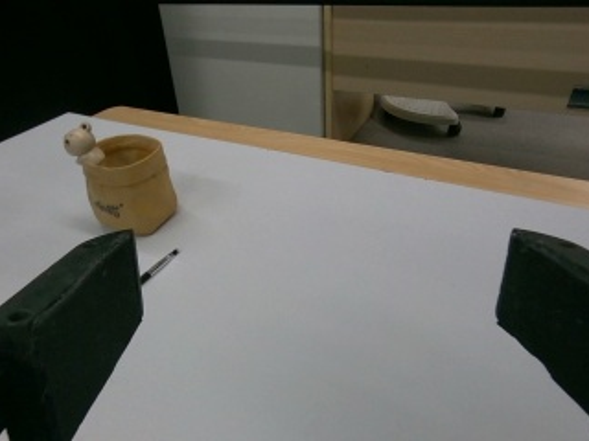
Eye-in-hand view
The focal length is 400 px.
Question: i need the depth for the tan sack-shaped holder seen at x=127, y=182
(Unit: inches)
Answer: ~13.8 inches

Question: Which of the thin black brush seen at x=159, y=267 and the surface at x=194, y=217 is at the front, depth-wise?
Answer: the thin black brush seen at x=159, y=267

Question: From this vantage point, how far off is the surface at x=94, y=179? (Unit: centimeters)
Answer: ~35.4 centimeters

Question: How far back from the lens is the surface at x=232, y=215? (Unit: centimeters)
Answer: ~40.6 centimeters

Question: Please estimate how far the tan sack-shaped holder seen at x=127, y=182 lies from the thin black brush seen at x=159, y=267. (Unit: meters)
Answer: ~0.080 meters

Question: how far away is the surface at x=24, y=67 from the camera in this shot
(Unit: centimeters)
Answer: ~110.8 centimeters

